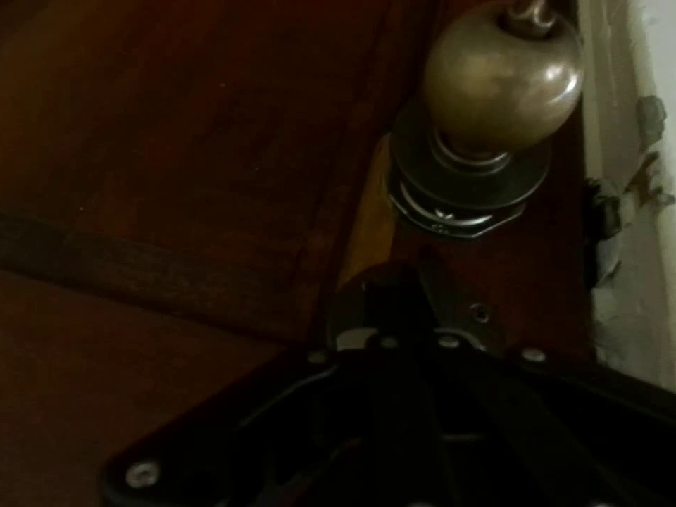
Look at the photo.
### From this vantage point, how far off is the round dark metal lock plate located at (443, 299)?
~7 inches

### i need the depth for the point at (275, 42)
~13 inches

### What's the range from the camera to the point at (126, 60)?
~12 inches

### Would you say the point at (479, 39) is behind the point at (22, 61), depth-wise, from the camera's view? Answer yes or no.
no

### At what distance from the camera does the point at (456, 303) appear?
~7 inches

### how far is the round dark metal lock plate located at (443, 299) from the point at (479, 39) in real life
~3 inches

